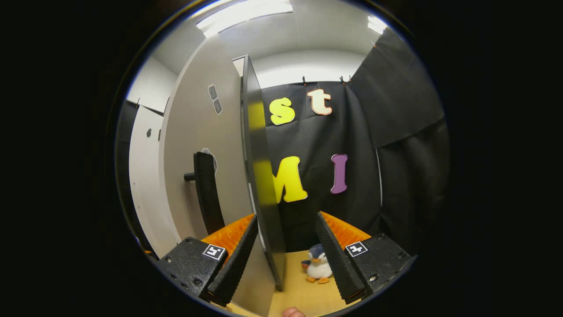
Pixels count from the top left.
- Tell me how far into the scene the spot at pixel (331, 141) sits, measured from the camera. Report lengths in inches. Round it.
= 33
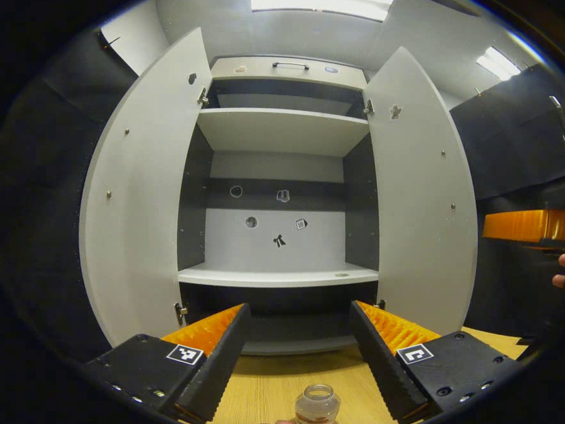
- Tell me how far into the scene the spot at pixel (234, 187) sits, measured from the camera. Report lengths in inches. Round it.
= 26
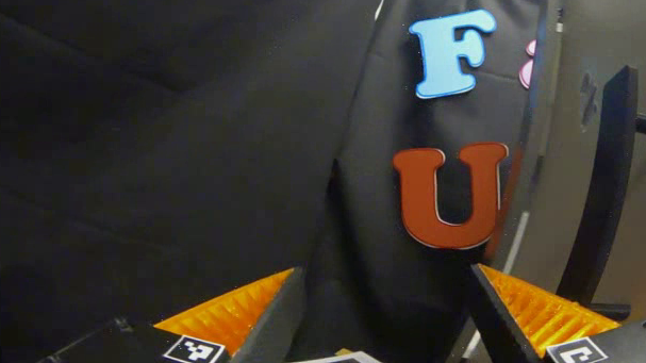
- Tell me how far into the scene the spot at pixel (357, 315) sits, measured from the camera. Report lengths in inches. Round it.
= 39
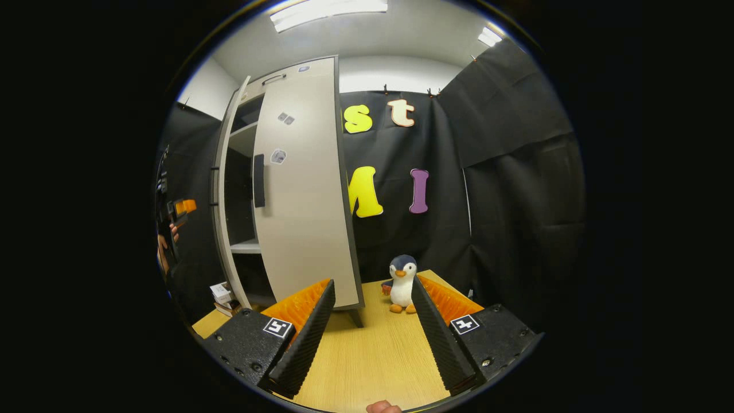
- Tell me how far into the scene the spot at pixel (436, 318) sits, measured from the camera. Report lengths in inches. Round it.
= 3
